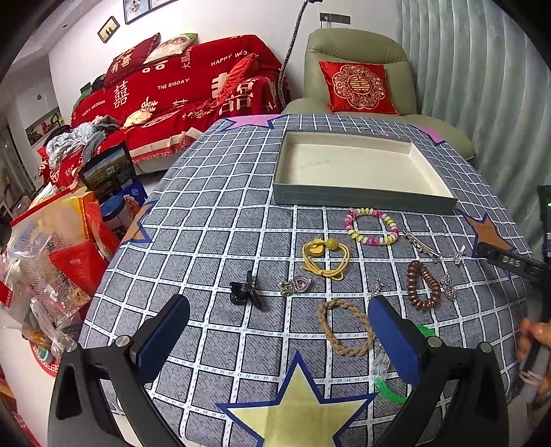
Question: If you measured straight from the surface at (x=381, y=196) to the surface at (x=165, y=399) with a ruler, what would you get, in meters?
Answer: 0.346 m

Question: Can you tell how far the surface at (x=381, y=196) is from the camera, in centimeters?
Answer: It's about 26.3 cm away.

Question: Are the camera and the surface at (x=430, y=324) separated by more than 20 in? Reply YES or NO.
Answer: NO

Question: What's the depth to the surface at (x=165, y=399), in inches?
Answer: The depth is 5.2 in.

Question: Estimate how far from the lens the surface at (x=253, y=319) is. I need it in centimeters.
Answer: It's roughly 19.3 cm from the lens.

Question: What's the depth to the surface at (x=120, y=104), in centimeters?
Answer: 132.5 cm.

